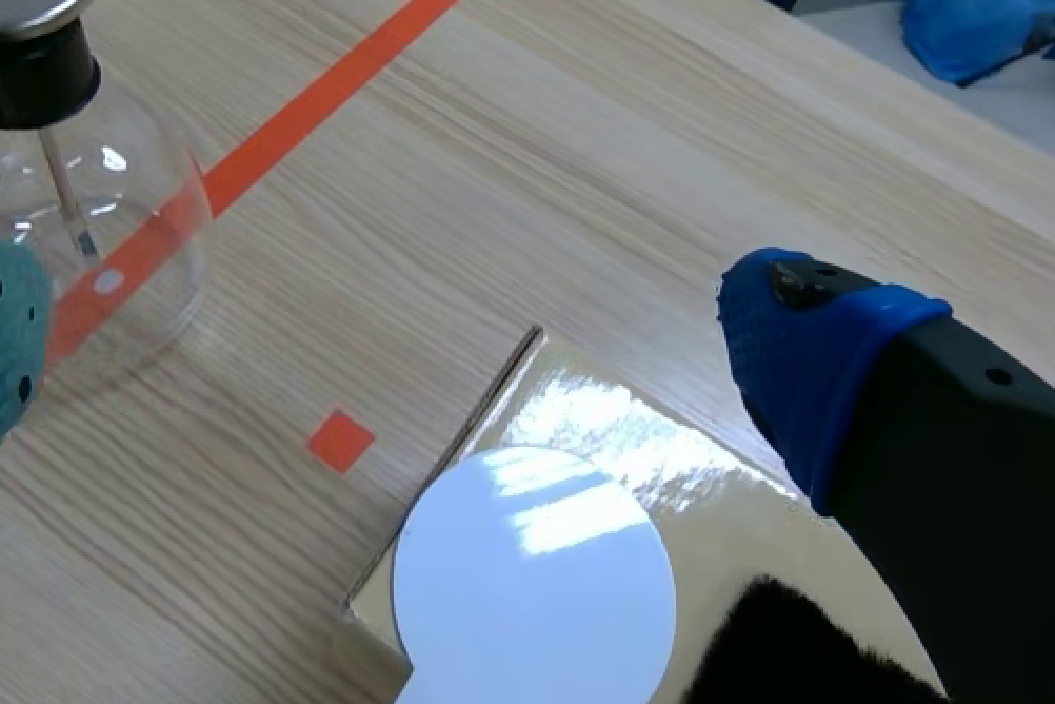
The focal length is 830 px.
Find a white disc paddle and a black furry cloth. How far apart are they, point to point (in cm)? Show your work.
White disc paddle: pixel (533, 595), depth ~ 19.7 cm
Black furry cloth: pixel (809, 683), depth ~ 19.1 cm
Offset in the image plane ~ 6.7 cm
Depth offset = 19.7 - 19.1 = 0.6 cm
Straight-line distance = sqrt(offset in the image plane**2 + depth offset**2) = sqrt(6.7**2 + 0.6**2) = 6.7 cm
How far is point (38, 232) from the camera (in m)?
0.25
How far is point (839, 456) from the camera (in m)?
0.09
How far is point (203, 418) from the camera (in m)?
0.31
